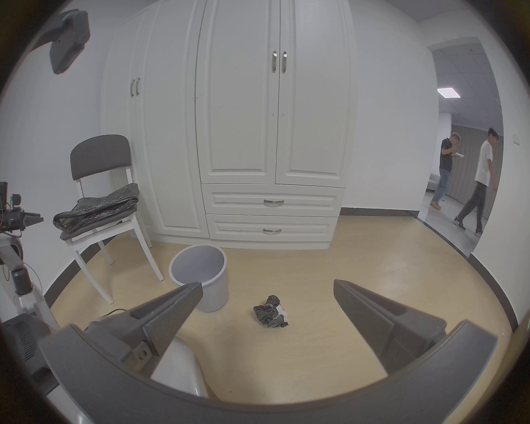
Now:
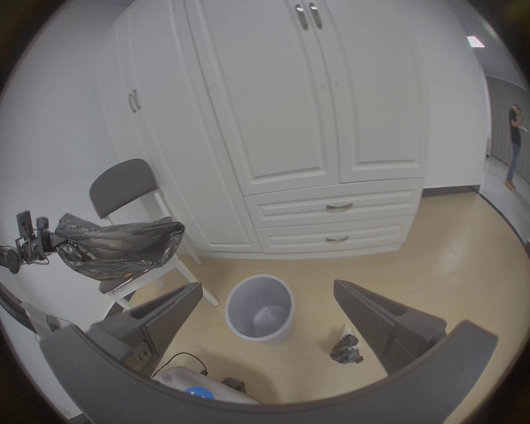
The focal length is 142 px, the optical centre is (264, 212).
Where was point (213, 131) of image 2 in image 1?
[190, 128]
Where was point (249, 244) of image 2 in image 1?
[199, 229]
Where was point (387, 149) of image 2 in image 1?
[313, 163]
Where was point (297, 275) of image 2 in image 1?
[237, 260]
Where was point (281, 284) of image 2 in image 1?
[219, 251]
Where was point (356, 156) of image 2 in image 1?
[288, 165]
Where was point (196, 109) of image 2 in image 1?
[182, 109]
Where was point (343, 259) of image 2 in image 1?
[278, 251]
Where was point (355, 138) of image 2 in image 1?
[289, 152]
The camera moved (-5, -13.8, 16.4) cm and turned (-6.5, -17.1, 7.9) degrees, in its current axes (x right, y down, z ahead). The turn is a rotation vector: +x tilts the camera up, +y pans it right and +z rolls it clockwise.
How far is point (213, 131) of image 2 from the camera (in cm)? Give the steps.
Same point in image 1: (190, 128)
Lens distortion: too large to triangulate
Depth ≈ 47.7 cm
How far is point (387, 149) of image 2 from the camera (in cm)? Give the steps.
Same point in image 1: (313, 163)
Lens distortion: too large to triangulate
Depth ≈ 38.3 cm
